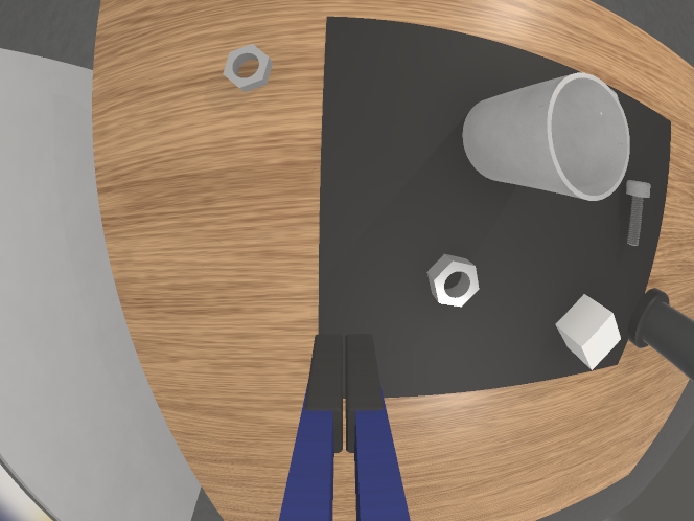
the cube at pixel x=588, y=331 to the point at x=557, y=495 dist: 55.1 centimeters.
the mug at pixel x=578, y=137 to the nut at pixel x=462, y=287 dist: 16.1 centimeters.
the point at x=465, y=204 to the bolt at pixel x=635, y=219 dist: 22.1 centimeters.
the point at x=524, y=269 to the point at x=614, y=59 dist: 27.1 centimeters.
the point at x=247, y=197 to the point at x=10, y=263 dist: 34.1 centimeters.
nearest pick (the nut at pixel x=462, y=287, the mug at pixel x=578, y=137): The mug.
